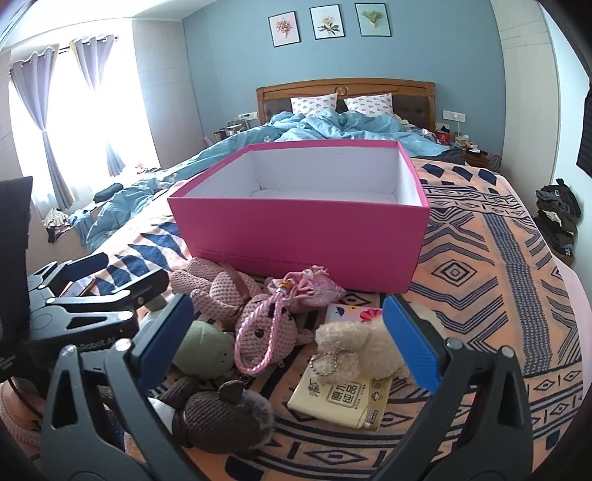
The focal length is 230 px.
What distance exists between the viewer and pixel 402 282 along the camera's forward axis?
20.7 centimetres

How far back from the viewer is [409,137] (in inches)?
47.31

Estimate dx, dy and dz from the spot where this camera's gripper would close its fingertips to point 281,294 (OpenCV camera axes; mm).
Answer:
(-5, 9, 35)

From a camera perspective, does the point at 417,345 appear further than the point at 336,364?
No

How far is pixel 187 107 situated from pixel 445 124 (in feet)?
9.748

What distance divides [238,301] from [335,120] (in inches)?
60.40

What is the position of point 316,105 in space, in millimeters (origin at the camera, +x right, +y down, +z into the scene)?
(264, -1139, 1813)

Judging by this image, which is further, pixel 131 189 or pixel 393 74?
pixel 393 74

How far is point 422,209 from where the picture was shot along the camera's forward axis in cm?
15.6

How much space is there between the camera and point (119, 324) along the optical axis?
0.087 meters

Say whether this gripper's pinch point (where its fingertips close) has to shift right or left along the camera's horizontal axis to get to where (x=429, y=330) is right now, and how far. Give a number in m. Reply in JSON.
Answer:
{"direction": "right", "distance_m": 0.055}

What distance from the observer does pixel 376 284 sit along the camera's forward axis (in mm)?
220

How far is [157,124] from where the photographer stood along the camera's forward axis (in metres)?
2.106

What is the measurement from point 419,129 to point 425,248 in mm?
1605

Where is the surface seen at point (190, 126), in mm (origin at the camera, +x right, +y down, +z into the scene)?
(-1262, -1386, 2559)

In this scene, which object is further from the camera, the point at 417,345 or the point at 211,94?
the point at 211,94

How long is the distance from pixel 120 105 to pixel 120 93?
0.496 ft

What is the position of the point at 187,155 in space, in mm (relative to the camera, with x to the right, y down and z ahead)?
(-1276, -993, 2622)

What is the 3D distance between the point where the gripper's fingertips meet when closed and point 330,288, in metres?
0.066

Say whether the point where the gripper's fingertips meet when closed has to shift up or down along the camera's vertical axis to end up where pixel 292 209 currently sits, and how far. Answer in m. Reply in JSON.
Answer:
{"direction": "up", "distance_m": 0.056}

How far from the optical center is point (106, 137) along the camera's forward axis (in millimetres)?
1728

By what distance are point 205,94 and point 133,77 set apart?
3.352ft

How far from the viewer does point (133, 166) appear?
214.6 cm

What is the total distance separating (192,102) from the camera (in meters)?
2.481

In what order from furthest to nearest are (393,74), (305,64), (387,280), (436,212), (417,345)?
(305,64)
(393,74)
(436,212)
(387,280)
(417,345)

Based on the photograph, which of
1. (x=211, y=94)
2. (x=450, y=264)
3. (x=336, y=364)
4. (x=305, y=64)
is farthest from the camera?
(x=211, y=94)

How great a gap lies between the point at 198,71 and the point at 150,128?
1.036 meters
